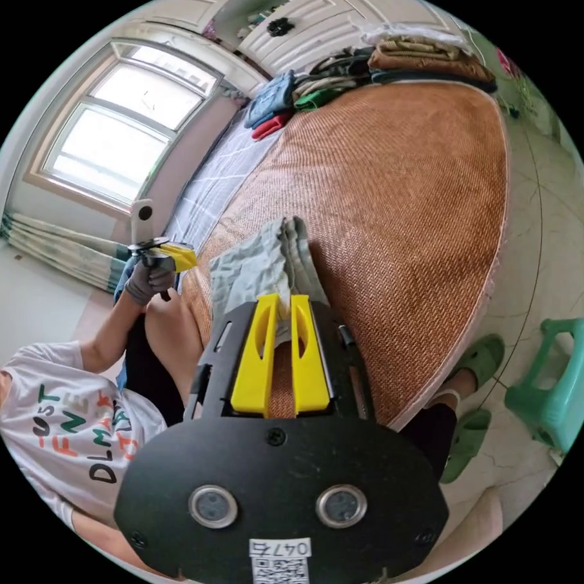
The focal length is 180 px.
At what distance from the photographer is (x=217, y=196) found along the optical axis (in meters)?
0.69

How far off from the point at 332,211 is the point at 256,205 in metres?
0.25

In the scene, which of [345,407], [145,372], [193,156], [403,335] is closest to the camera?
[345,407]

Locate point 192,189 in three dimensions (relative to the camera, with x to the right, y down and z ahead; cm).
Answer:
(-81.6, -85.2, 123.4)

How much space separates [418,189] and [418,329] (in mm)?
178

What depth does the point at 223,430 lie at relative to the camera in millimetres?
43

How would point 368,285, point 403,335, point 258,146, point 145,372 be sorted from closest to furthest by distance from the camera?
point 403,335 → point 368,285 → point 145,372 → point 258,146

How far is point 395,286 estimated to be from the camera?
173 millimetres

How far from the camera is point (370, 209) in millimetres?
220

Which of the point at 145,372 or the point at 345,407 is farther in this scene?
the point at 145,372

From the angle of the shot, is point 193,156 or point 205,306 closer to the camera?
point 205,306

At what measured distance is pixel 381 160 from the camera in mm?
229

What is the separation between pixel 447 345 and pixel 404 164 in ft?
0.82

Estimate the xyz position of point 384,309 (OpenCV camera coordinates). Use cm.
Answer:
(9.6, 1.8, 17.3)

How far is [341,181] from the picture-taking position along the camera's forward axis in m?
0.27

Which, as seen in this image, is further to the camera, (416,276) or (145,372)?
(145,372)

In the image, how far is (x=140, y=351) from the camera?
0.35 meters

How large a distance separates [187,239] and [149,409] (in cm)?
73.8

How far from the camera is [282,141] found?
0.48 meters

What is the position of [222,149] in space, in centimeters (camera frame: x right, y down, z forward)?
(-53.1, -111.0, 110.2)

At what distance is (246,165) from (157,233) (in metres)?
1.57

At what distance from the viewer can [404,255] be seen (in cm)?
17.5

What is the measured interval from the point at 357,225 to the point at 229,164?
90.6 cm
